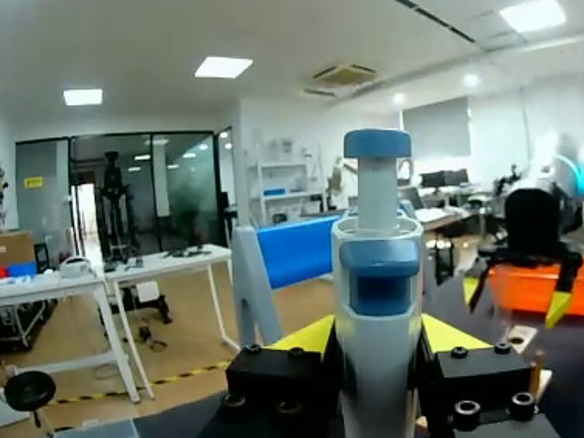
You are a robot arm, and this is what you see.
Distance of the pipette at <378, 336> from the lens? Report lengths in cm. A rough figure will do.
9
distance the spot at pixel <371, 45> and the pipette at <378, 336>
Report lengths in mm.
3889
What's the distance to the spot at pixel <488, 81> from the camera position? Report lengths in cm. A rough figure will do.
416
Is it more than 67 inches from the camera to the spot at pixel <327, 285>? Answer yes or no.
yes
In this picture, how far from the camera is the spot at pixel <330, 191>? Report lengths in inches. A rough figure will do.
134
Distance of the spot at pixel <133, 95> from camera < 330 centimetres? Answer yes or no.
no
